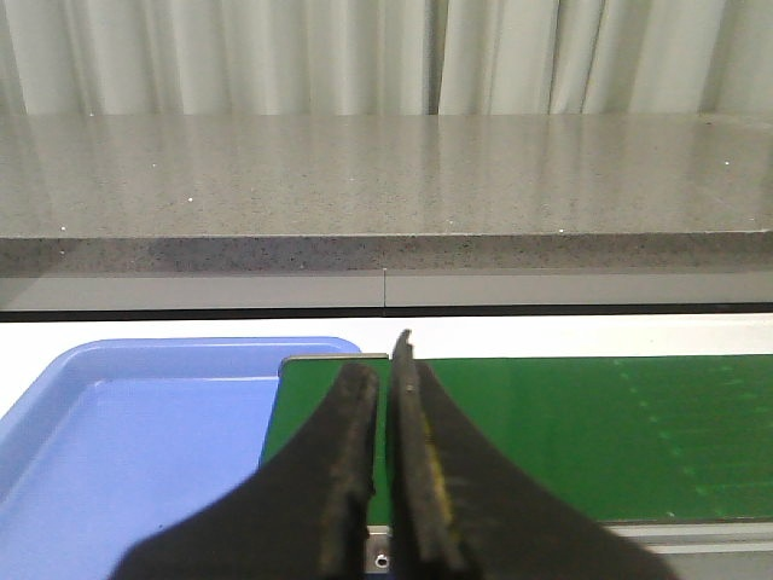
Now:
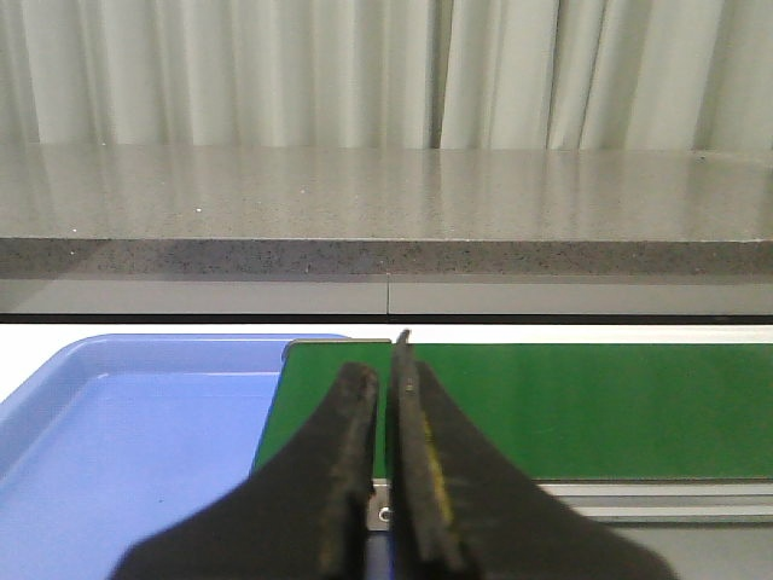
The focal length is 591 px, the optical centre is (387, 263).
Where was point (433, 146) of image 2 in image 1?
[431, 112]
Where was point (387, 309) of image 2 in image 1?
[383, 302]
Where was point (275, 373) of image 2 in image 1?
[273, 380]
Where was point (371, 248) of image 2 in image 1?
[367, 243]
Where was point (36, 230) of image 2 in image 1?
[25, 228]
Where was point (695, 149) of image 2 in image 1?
[701, 112]
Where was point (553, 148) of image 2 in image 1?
[556, 112]
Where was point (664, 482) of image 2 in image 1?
[660, 523]
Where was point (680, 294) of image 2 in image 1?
[681, 285]
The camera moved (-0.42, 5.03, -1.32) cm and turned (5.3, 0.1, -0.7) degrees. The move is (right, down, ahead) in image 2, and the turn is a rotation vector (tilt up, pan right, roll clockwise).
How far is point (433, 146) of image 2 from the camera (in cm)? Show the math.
Match in image 1: (431, 112)
Lens distortion: small
Without the rotation = (431, 112) rotated by (-5.3, -0.1, 0.7) degrees = (431, 170)
Disparity in y = 170 - 146 = 24 px
Pixels from centre = 170 - 263 = -93 px
Depth = (focal length · move down - pixels from centre · move ahead) / disparity = (591 · 5.03 - (-93) · (-1.32)) / 24 = (2972.73 - 122.76) / 24 = 2849.97 / 24 = 118.7 cm
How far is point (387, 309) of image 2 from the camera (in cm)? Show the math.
Match in image 1: (383, 302)
Lens distortion: small
Without the rotation = (383, 302) rotated by (-5.3, -0.1, 0.7) degrees = (381, 357)
Disparity in y = 357 - 309 = 48 px
Pixels from centre = 357 - 263 = 94 px
Depth = (focal length · move down - pixels from centre · move ahead) / disparity = (591 · 5.03 - 94 · (-1.32)) / 48 = (2972.73 - (-124.08)) / 48 = 3096.81 / 48 = 64.5 cm
